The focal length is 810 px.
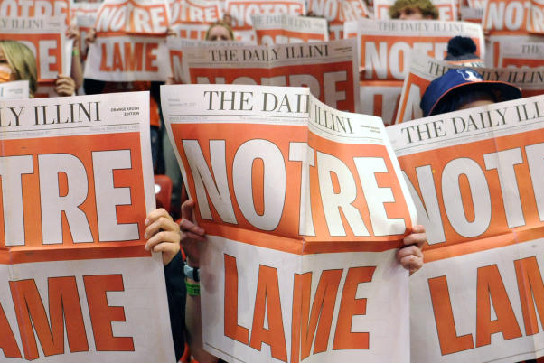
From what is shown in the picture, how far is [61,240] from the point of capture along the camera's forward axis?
6.27 feet

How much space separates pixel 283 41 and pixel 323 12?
8.26ft

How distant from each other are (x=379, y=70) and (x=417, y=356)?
96.4 inches

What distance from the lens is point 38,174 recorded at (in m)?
1.92

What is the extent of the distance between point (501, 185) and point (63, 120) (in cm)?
110

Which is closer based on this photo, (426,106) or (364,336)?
(364,336)

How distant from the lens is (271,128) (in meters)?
1.81

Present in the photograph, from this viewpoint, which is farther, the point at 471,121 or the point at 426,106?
the point at 426,106

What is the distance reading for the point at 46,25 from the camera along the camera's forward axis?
4.81 m

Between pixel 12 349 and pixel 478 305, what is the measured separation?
115 centimetres

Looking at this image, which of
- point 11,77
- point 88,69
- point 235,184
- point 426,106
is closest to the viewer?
point 235,184

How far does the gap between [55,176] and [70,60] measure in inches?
149

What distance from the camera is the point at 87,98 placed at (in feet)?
6.29

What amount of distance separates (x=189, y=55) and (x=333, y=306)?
1876 mm

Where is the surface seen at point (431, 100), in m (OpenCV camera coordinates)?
(0.49, -0.25, 2.48)

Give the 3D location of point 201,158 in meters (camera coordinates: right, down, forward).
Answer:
(-0.16, -0.05, 1.84)

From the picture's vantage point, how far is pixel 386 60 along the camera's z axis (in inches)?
167

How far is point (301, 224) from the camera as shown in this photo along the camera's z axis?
1.77 meters

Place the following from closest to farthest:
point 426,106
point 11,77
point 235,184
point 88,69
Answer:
point 235,184
point 426,106
point 11,77
point 88,69

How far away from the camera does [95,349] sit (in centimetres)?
196

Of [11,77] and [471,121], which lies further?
[11,77]

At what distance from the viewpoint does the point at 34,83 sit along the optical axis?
4.13 m

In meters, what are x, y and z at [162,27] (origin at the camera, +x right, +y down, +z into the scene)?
(-0.73, -1.03, 5.33)
